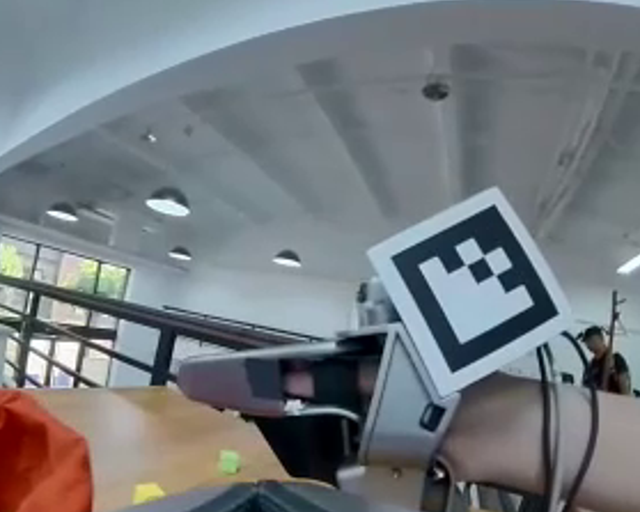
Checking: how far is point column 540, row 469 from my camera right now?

14.4 centimeters

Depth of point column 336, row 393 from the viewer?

15.1 centimeters

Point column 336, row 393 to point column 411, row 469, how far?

4.7 centimeters

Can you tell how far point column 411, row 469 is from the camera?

12.9 centimeters

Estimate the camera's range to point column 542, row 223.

483.3 centimeters

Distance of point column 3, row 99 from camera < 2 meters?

No

